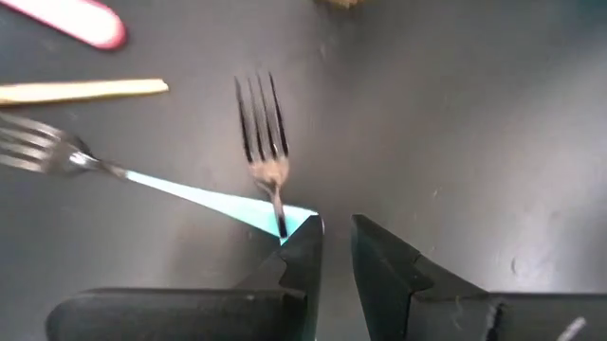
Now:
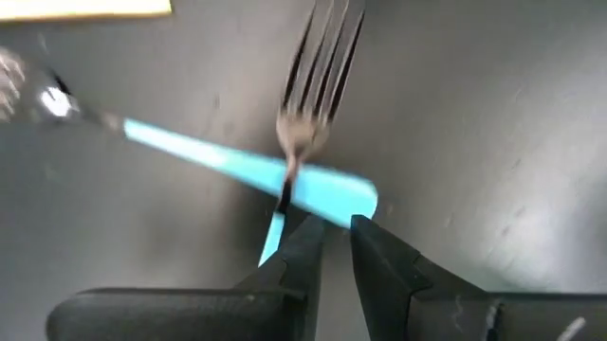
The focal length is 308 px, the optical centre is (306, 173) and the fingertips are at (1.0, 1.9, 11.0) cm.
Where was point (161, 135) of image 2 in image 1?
[157, 180]
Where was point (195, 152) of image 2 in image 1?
[185, 192]
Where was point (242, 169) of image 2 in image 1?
[224, 203]
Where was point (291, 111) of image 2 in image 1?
[256, 158]
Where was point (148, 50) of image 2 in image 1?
[149, 119]
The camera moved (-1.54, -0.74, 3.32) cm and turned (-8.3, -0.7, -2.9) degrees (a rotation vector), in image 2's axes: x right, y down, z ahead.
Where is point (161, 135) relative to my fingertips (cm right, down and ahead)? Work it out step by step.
Same point in image 1: (157, 180)
Lens distortion: small
Without the rotation = (157, 180) rotated by (8.3, 0.7, 2.9) degrees = (161, 128)
Shift in y = 128 - 135 = -7 px, too small to triangulate
Depth by eye: about 11.2 cm
Right of the camera = (x - centre x) * depth / focal length = (161 - 306) * 11.2 / 308 = -5.3 cm
Down from the camera = (y - centre y) * depth / focal length = (135 - 173) * 11.2 / 308 = -1.4 cm
From the fingertips = (right, down, depth) - fingertips = (-5.3, -1.4, 11.2) - (1.0, 1.9, 11.0) = (-6.3, -3.3, 0.2) cm
If I closed now, would that point be between the fingertips? no
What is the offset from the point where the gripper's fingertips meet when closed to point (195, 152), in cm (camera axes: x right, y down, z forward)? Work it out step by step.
Same point in image 1: (185, 192)
Lens distortion: small
Without the rotation = (185, 192) rotated by (8.3, 0.7, 2.9) degrees = (189, 141)
Shift in y = 141 - 152 = -11 px
Pixels from centre = 141 - 173 = -32 px
Depth = (focal length * move down - pixels from centre * move ahead) / shift = (308 * (-0.74) - (-32) * 3.32) / (-11) = (-227.92 - (-106.24)) / (-11) = -121.68 / (-11) = 11.1 cm
Right of the camera = (x - centre x) * depth / focal length = (195 - 306) * 11.1 / 308 = -4.0 cm
Down from the camera = (y - centre y) * depth / focal length = (152 - 173) * 11.1 / 308 = -0.8 cm
From the fingertips = (right, down, depth) - fingertips = (-4.0, -0.8, 11.1) - (1.0, 1.9, 11.0) = (-5.0, -2.7, 0.1) cm
If I closed now, would that point be between the fingertips? no
